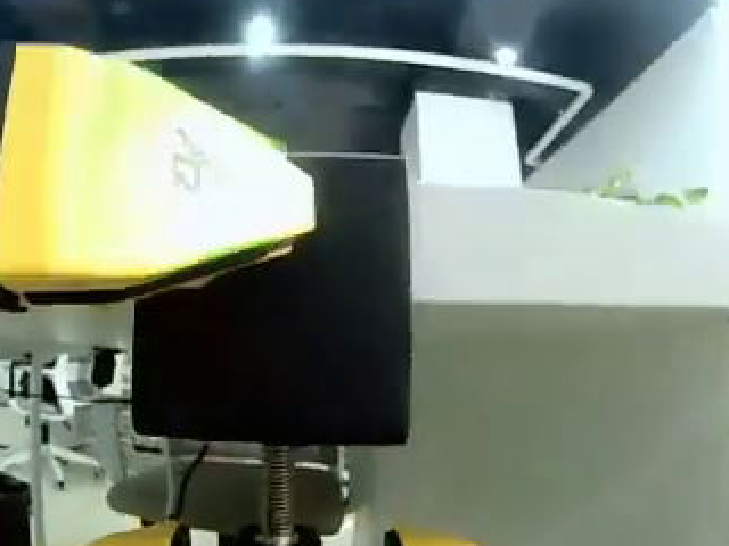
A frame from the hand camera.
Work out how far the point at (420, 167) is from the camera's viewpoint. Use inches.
I'd say 128.3 in.

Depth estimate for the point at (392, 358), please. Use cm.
I'd estimate 8.2 cm.

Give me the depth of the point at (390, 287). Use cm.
The camera is 8.4 cm from the point at (390, 287).

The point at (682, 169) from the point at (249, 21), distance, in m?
Best guess: 2.905 m.

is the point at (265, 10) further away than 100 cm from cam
Yes.

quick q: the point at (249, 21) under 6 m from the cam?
Yes.

